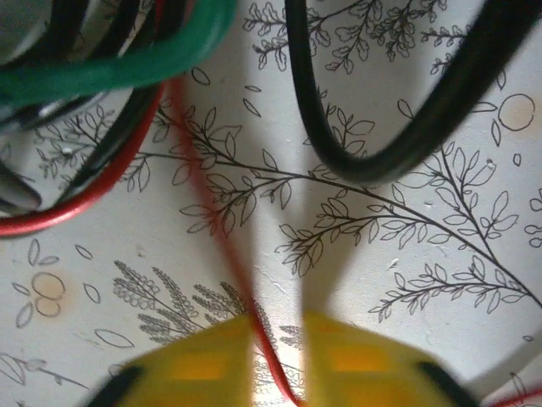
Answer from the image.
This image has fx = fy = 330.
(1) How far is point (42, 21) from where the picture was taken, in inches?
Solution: Roughly 3.0 inches
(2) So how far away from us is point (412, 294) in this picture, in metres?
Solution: Roughly 0.091 metres
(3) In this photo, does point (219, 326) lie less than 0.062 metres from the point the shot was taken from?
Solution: No
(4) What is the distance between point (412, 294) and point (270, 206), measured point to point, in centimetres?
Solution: Roughly 4.7 centimetres
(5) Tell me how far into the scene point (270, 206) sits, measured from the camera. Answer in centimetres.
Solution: Roughly 8.5 centimetres
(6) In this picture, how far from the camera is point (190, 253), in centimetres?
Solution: Roughly 8.8 centimetres
